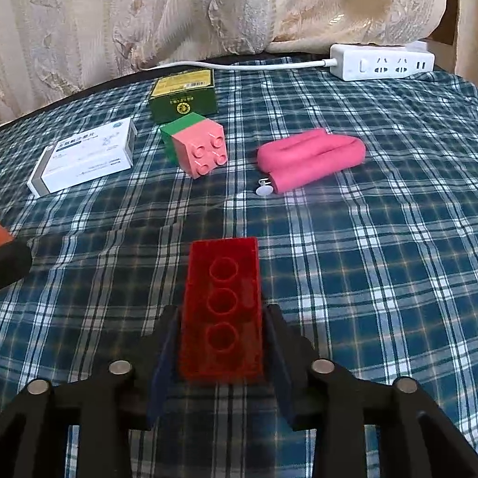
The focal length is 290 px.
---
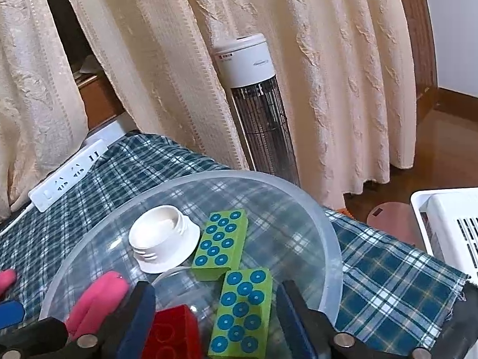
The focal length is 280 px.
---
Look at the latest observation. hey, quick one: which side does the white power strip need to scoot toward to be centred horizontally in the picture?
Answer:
Right
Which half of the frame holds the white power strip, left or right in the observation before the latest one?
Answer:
Right
